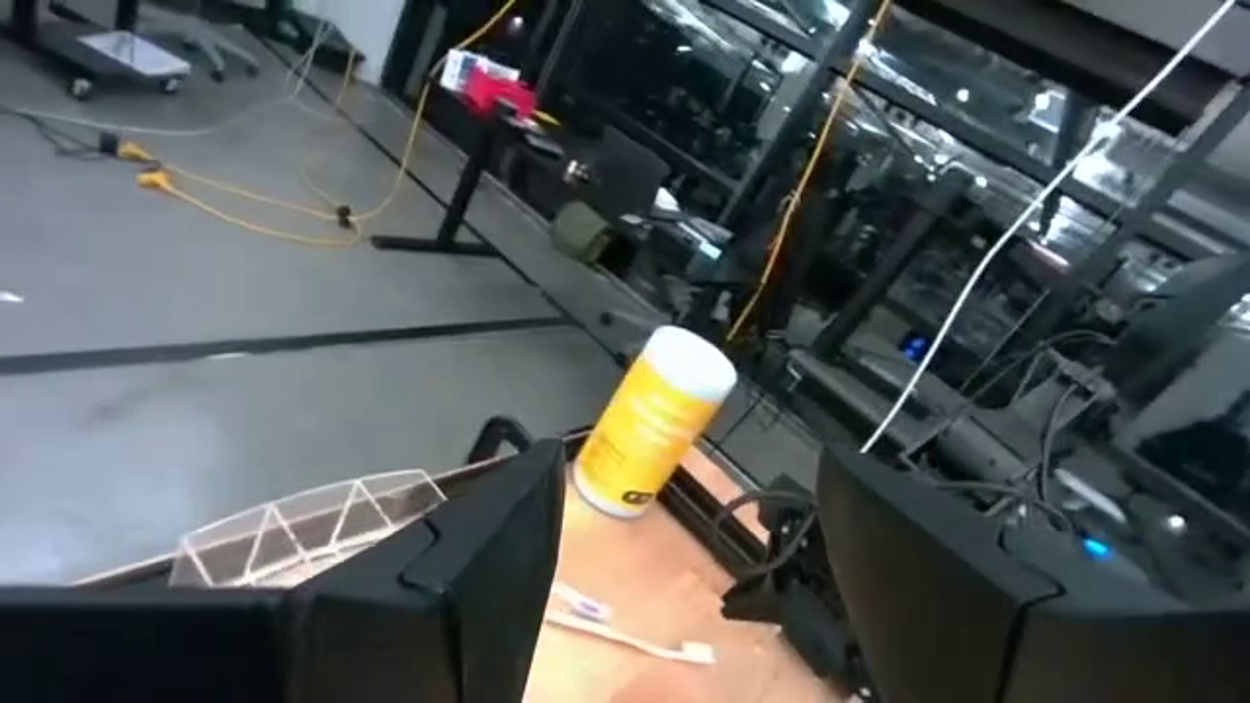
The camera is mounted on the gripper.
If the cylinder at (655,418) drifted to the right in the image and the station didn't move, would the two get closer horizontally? No
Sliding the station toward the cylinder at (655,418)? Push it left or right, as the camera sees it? Right
